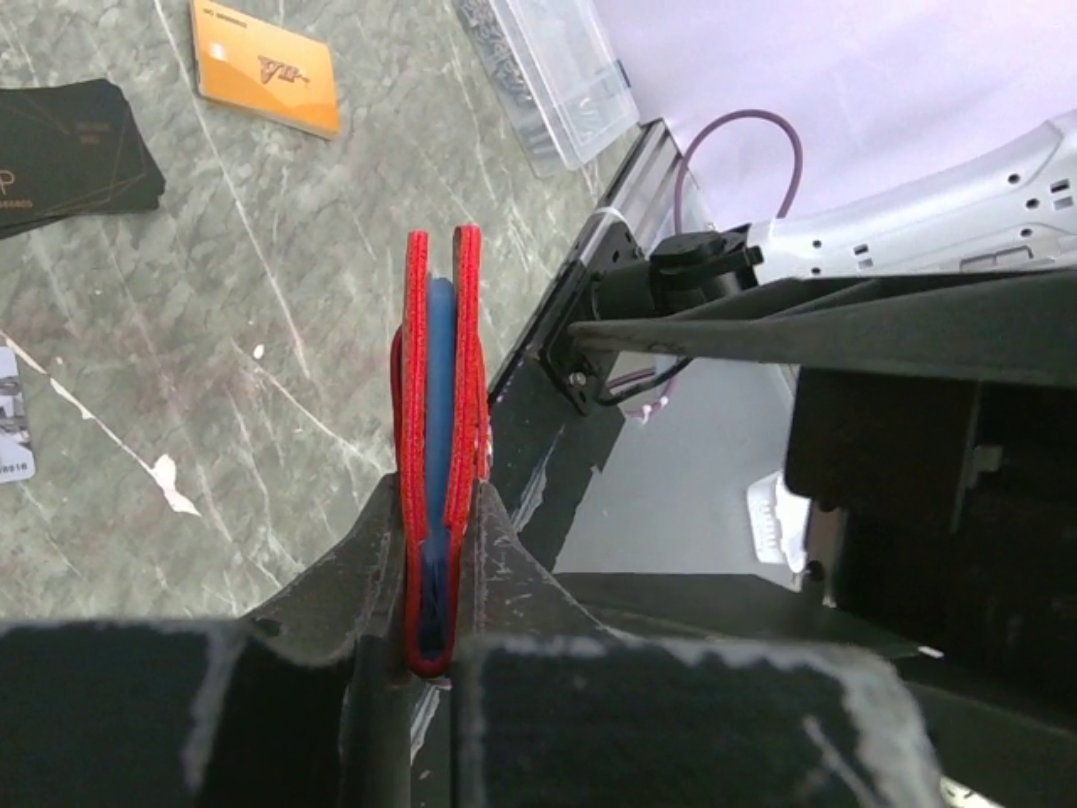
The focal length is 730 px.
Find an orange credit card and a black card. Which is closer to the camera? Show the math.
Orange credit card: at (263, 68), depth ≈ 39.7 cm
Black card: at (41, 152), depth ≈ 30.9 cm
Comparison: 30.9 < 39.7
Closer to the camera: black card
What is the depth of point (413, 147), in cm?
48.9
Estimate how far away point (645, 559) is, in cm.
62.6
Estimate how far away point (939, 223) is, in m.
0.443
